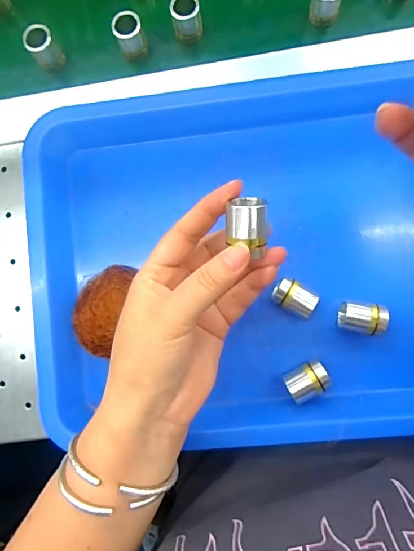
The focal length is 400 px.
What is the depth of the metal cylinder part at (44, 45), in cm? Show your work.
Endpoints: (28, 25), (57, 70)
True span ≈ 4.4 cm
Span in pixels = √((57 - 28)² + (70 - 25)²) = 54 px
Distance from the camera = focal length · true span / span in pixels = 400 · 4.4 / 54 = 32.6 cm
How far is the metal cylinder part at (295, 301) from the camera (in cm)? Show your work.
Endpoints: (275, 286), (314, 311)
True span ≈ 3.4 cm
Span in pixels = √((314 - 275)² + (311 - 286)²) = 46 px
Distance from the camera = focal length · true span / span in pixels = 400 · 3.4 / 46 = 29.6 cm
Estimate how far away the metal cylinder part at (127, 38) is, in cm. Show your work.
Endpoints: (121, 10), (136, 59)
True span ≈ 4.1 cm
Span in pixels = √((136 - 121)² + (59 - 10)²) = 51 px
Distance from the camera = focal length · true span / span in pixels = 400 · 4.1 / 51 = 32.2 cm
